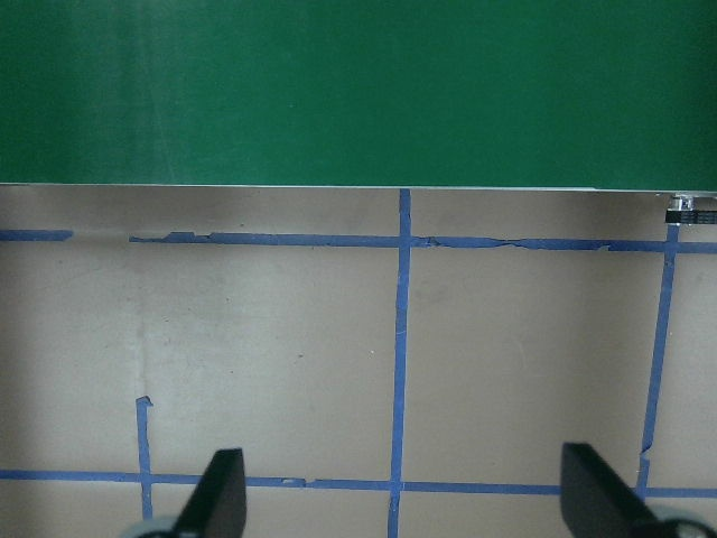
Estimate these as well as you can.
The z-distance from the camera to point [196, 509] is 4.5 inches.
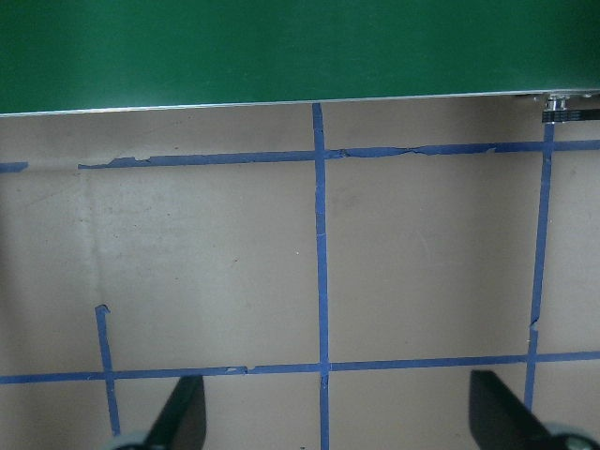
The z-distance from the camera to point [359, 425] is 21.4 inches.
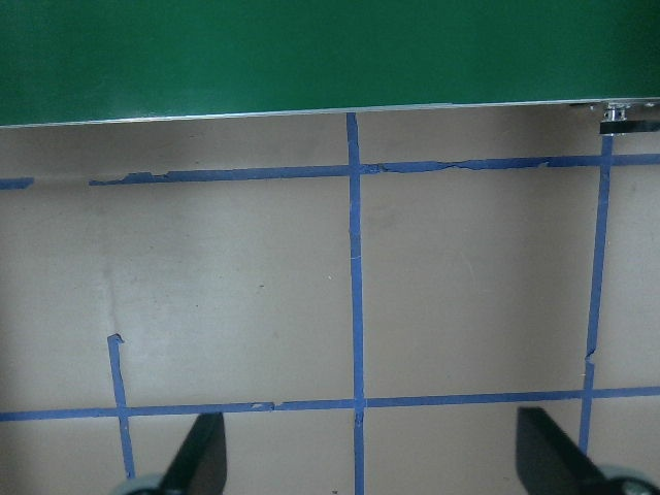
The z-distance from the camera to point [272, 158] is 18.7 inches.
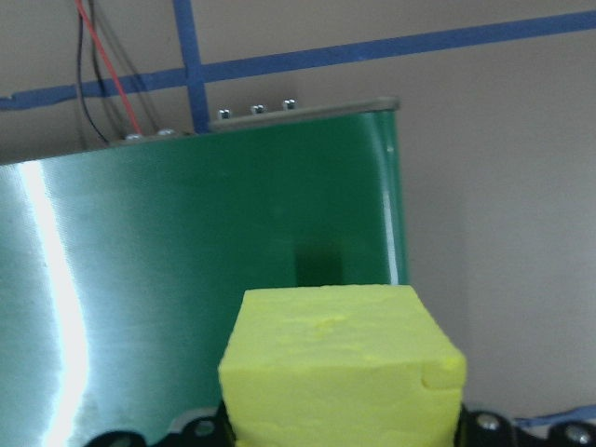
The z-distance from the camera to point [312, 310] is 5.5 inches.
